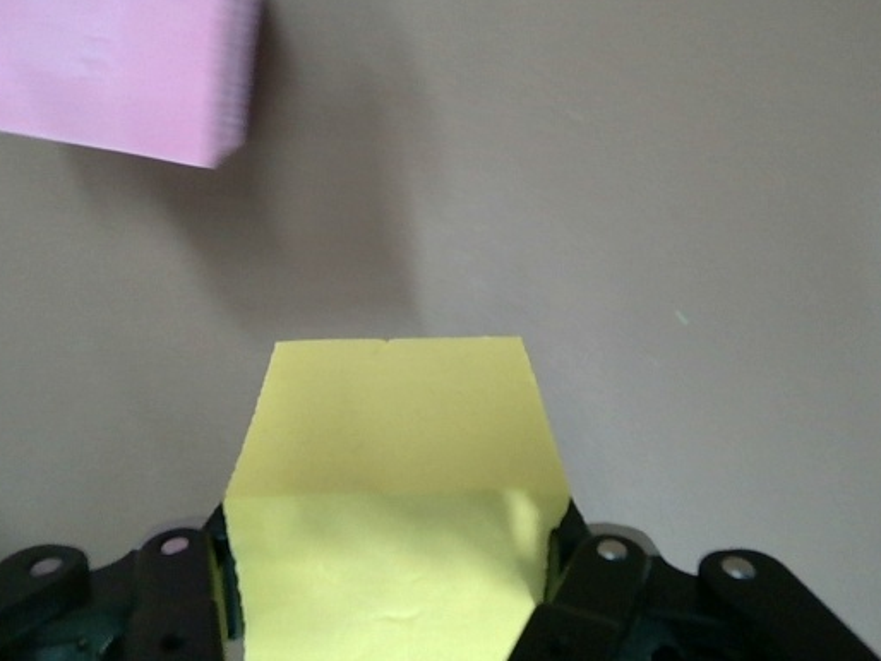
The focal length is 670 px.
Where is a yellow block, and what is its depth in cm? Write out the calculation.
Pixel: (396, 499)
Edge pixels: (225, 499), (568, 499)
Apparent span = 568 − 225 = 343 px
Actual span ≈ 5.8 cm
Distance from the camera = focal length × actual span / apparent span = 670 × 5.8 / 343 = 11.3 cm
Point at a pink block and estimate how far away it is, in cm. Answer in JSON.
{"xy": [100, 17], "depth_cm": 16.1}
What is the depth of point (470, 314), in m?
0.262
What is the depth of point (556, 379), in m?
0.276
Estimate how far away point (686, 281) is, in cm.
27.3
